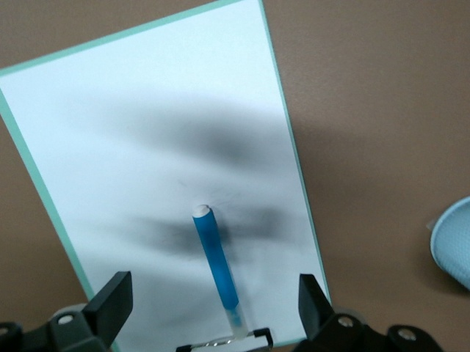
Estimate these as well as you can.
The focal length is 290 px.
If someone who confuses left with right were asked to point at the object on the left here, which would they point at, the marker located at column 216, row 265 or the pale blue cup located at column 455, row 241? The pale blue cup.
When laying out callouts, which side of the pale blue cup located at column 455, row 241, left or right, is nearer the gripper? Left.
